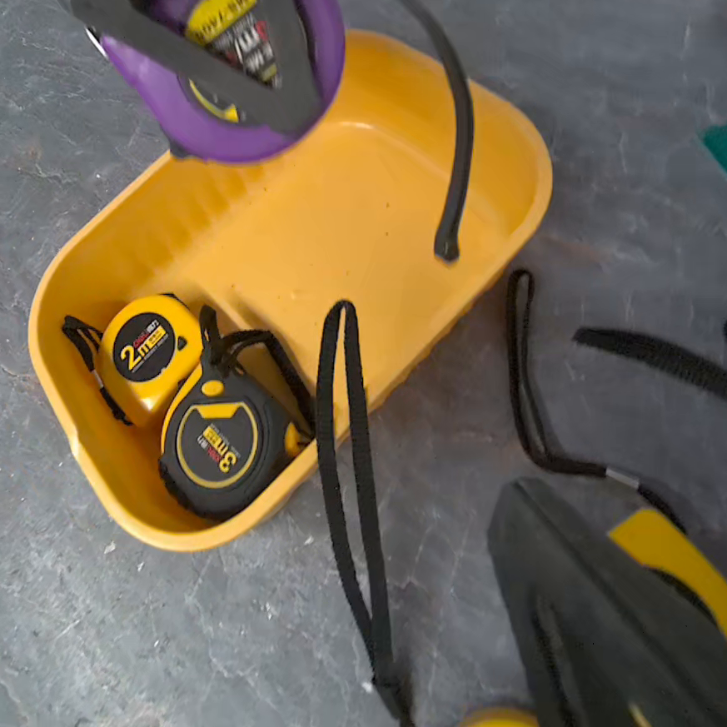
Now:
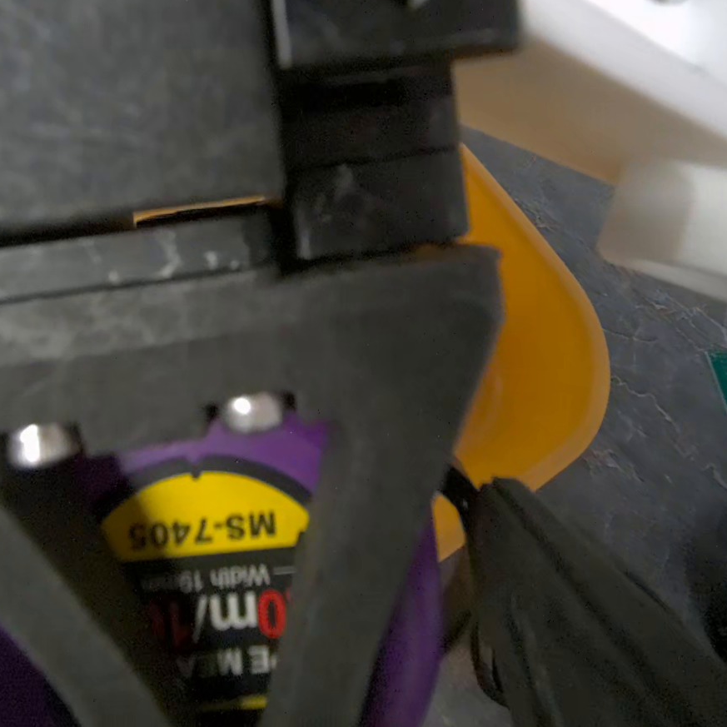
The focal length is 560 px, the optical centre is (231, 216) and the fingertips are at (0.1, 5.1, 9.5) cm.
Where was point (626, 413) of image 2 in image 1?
[626, 210]
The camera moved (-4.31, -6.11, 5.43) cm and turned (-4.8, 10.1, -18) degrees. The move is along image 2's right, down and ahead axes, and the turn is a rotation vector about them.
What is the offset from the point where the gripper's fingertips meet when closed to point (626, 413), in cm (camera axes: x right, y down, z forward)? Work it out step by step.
Match in image 1: (626, 210)
Lens distortion: small, but non-square pixels can throw off triangulation
Depth by eye ≈ 27.0 cm
Right of the camera ≈ 19.1 cm
Down from the camera ≈ 8.9 cm
Offset = (right, down, depth) - fingertips = (19.1, 8.9, 27.0) - (0.1, 5.1, 9.5) = (19.0, 3.8, 17.5) cm
Between the fingers? no
